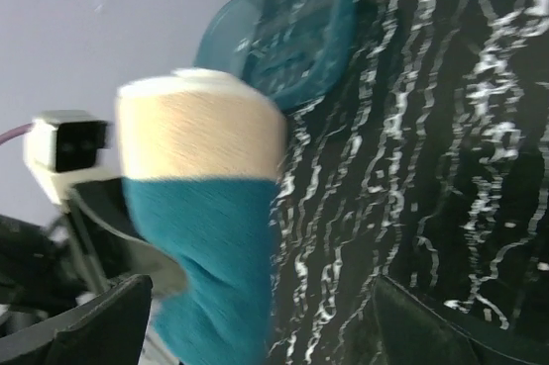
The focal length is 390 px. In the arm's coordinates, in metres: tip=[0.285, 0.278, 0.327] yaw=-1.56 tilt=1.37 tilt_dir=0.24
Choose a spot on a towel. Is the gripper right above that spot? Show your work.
Towel: at (203, 136)
Going straight down, the gripper lands at: (519, 346)
Gap right in the picture ~ -0.037 m
Gap up in the picture ~ 0.085 m
Picture right, in the arm's axes = (cos(yaw), sin(yaw)) = (cos(-1.56), sin(-1.56)) = (0.011, -1.000)
Picture up, in the arm's axes = (-sin(yaw), cos(yaw)) = (1.000, 0.011)
Move = gap right * picture right + gap up * picture up = -0.037 * (0.011, -1.000) + 0.085 * (1.000, 0.011) = (0.085, 0.038) m
Target = tip + move = (0.285, 0.278) + (0.085, 0.038) = (0.370, 0.316) m
Length of the move = sqrt(0.085**2 + 0.038**2) = 0.093 m
Lined up (within 0.02 m)? 0.093 >= 0.02, so no
